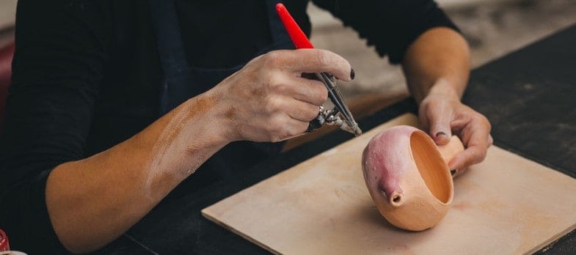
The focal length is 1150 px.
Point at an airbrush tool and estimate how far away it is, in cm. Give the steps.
Pixel: (324, 79)
Edge pixels: (279, 3), (355, 135)
Size in the image = sqrt((355 - 279)**2 + (135 - 3)**2) = 152 px
Actual size ~ 14.3 cm
Depth = focal length * actual size / size in the image = 1150 * 14.3 / 152 = 108.2 cm
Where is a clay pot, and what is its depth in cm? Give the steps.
Pixel: (409, 176)
Edge pixels: (392, 127), (428, 228)
Size in the image = sqrt((428 - 392)**2 + (228 - 127)**2) = 107 px
Actual size ~ 9.8 cm
Depth = focal length * actual size / size in the image = 1150 * 9.8 / 107 = 105.3 cm
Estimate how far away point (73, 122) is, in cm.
117.1
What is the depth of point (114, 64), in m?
1.285
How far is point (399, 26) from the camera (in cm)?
146.0
